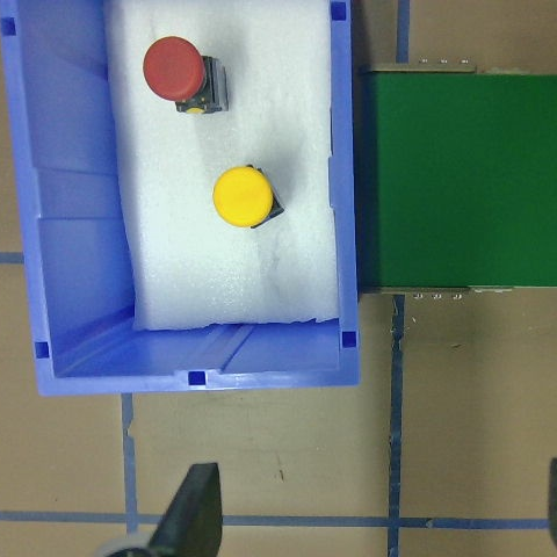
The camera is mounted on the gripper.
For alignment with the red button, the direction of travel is left.
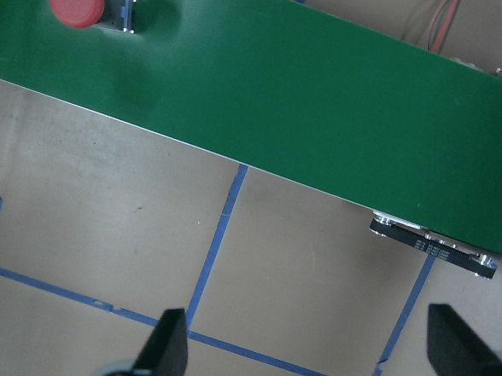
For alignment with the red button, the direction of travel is left.
